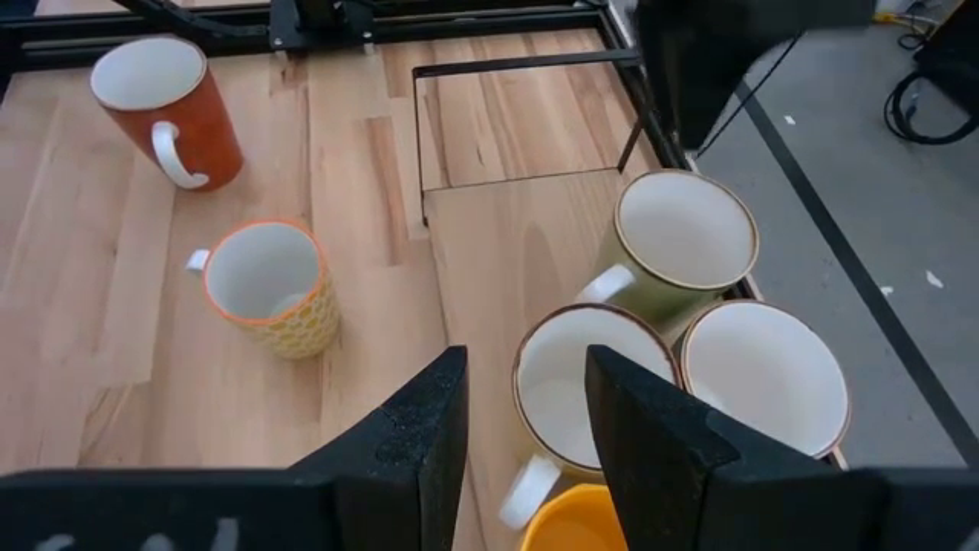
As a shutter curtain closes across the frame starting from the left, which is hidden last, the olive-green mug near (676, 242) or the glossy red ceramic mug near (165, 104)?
the olive-green mug

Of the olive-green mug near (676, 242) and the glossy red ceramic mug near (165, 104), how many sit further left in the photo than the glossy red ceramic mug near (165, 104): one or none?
none

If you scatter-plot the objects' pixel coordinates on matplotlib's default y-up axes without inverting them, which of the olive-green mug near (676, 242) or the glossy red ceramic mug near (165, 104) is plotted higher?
the olive-green mug

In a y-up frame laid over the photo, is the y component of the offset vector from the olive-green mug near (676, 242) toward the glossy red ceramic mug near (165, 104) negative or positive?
positive

